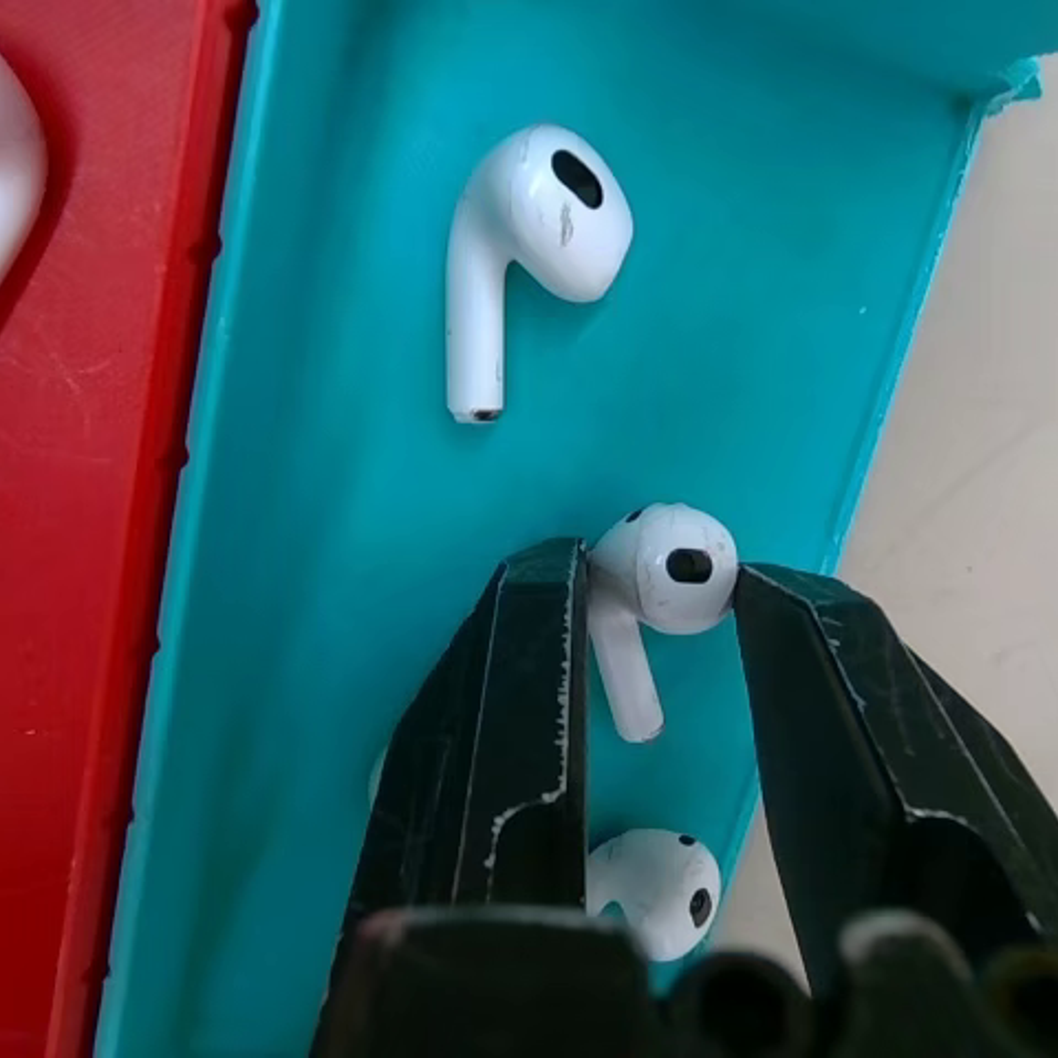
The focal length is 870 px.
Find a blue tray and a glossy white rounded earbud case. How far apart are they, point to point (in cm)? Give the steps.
Blue tray: pixel (785, 144), depth ≈ 9.9 cm
Glossy white rounded earbud case: pixel (660, 876), depth ≈ 11.1 cm
Difference in the image plane ≈ 9.0 cm
Depth difference = 11.1 − 9.9 = 1.2 cm
Straight-line distance = √(difference in the image plane² + depth difference²) = √(9.0² + 1.2²) = 9.1 cm
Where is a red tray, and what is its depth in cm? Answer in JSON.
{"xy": [47, 452], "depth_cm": 9.0}
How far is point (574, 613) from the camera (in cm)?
7.7
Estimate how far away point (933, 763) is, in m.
0.06
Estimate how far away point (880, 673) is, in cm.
7.1
